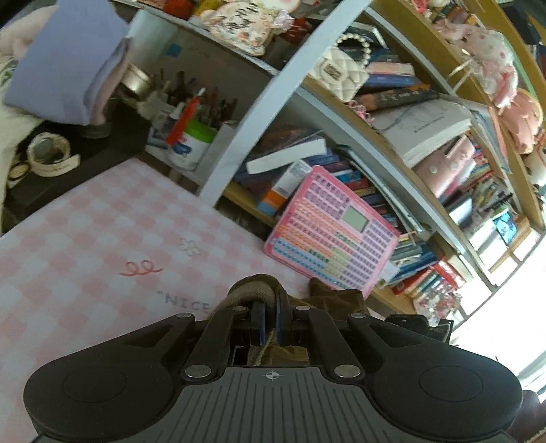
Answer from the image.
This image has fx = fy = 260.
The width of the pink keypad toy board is 8.4 inches.
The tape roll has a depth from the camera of 10.6 inches.
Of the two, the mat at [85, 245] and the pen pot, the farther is the pen pot.
